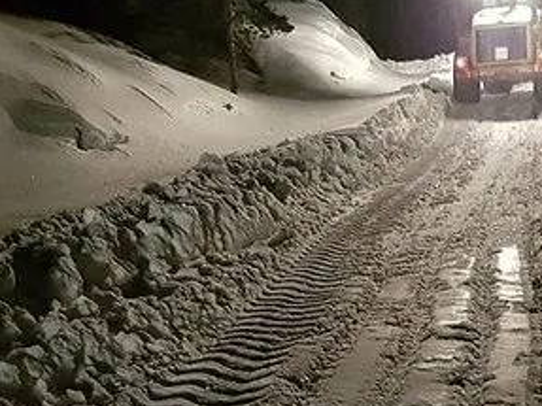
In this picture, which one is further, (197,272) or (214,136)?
(214,136)

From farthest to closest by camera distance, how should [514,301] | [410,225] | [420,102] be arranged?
[420,102] > [410,225] > [514,301]

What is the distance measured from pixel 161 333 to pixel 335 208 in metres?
4.73

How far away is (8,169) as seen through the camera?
12.8 meters

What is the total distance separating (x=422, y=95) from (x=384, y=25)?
35144 millimetres

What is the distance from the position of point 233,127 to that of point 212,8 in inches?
200

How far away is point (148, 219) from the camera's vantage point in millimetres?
9024

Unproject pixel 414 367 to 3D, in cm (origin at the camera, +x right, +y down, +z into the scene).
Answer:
(94, 108, 658)

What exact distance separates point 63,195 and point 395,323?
5.77 metres

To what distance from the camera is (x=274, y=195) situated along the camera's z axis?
1130cm

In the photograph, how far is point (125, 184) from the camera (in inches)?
507

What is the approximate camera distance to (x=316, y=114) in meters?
21.5

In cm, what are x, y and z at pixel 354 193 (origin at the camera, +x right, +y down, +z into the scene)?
(106, -12, 1271)

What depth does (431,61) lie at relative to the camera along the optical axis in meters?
41.1

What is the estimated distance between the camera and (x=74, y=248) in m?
7.84

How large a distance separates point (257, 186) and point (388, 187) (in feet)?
8.01

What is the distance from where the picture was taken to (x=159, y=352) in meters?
7.09

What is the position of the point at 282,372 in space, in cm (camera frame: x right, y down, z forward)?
(8, 112, 669)

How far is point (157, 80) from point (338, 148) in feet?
21.1

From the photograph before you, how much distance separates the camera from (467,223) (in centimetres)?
1054

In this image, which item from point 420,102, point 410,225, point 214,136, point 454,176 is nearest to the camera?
point 410,225

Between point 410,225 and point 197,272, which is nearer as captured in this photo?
point 197,272

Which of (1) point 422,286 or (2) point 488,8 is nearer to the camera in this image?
(1) point 422,286
